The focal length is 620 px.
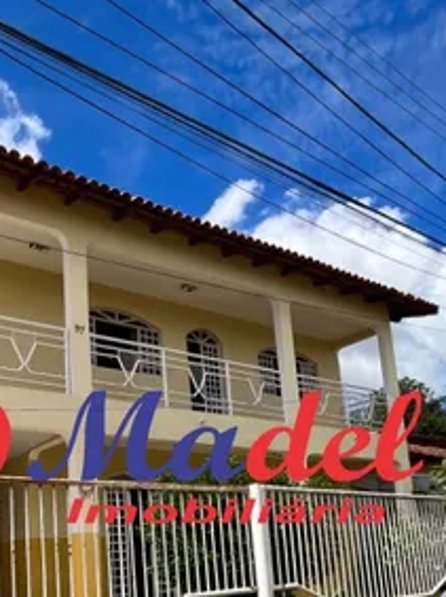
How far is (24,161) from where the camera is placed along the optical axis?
354 inches

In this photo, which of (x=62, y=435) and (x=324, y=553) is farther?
(x=62, y=435)

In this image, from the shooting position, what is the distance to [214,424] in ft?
32.4

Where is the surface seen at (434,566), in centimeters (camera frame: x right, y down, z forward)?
(225, 284, 657)

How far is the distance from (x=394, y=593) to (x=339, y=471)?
4643 mm

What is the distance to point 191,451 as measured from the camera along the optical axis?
976 centimetres

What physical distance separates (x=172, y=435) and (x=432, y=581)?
14.0 feet

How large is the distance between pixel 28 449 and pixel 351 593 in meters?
5.53

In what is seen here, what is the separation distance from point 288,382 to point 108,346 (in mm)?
3361

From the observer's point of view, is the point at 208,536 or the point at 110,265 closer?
the point at 208,536

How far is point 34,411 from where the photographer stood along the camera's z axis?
806 cm

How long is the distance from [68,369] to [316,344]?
7.93 meters

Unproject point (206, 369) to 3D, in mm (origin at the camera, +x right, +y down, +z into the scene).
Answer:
(-356, 1433, 12505)

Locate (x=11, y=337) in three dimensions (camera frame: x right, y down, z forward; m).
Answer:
(-3.27, 0.59, 9.45)

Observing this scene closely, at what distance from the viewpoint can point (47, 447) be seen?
9.27 metres

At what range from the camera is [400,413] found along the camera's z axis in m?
11.8

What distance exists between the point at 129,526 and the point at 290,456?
6712mm

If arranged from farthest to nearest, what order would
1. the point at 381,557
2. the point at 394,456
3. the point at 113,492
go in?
the point at 394,456, the point at 381,557, the point at 113,492

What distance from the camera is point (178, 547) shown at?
4353mm

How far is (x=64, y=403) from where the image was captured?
27.5 feet

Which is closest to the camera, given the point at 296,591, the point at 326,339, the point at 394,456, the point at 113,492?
the point at 113,492

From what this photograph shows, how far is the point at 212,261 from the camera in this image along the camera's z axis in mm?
11671

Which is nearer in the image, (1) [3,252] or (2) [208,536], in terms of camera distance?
(2) [208,536]
